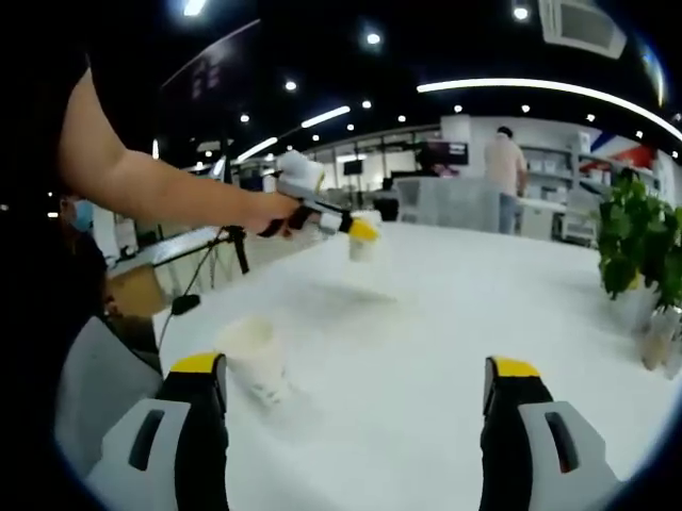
Question: The spot at pixel 334,149 or the spot at pixel 534,345: which one is nearer the camera?
Answer: The spot at pixel 534,345

Question: From the viewpoint of this shot, is the spot at pixel 443,306 under 0.28 meters away?
Answer: No

Question: distance from camera to the spot at pixel 507,152?
Answer: About 1.64 meters

Question: Which is nearest the camera out of the spot at pixel 417,79 and the spot at pixel 533,235?
Answer: The spot at pixel 533,235

